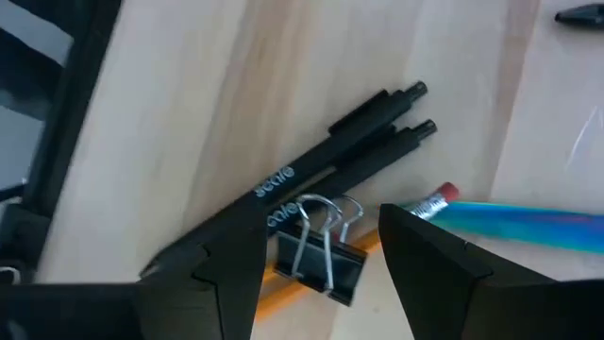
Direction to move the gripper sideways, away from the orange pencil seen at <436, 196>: left.
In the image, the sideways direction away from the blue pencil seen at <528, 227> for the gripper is left.
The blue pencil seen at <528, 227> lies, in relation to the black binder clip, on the right side of it in the image.
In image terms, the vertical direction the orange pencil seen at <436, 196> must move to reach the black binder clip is down.
